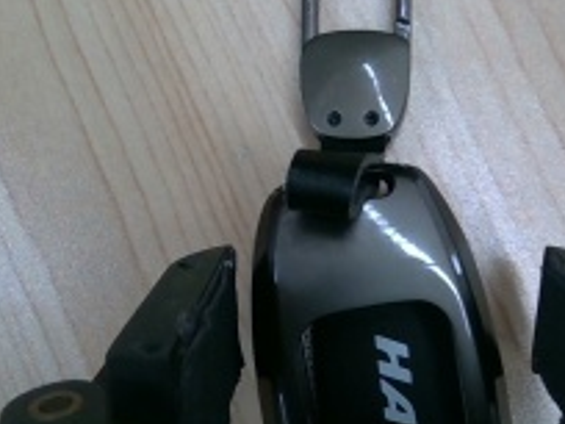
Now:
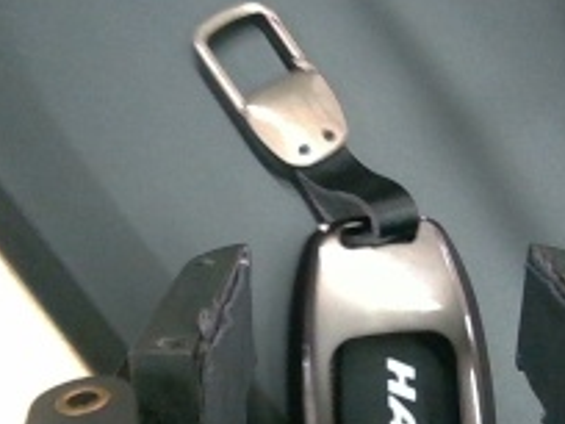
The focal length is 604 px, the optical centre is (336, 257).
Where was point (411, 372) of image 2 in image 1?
moved
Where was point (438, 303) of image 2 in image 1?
moved
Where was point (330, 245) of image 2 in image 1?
moved
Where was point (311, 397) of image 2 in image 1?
moved
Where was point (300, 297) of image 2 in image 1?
moved
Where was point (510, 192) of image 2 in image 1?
out of view
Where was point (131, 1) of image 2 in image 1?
out of view
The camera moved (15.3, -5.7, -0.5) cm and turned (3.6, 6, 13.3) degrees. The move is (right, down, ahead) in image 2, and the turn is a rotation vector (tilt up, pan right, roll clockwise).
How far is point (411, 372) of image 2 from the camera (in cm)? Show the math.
In image 1: it moved, so can't triangulate
Depth by eye: about 10.0 cm
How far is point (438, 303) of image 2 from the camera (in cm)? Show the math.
In image 1: it moved, so can't triangulate
Depth by eye: about 10.5 cm
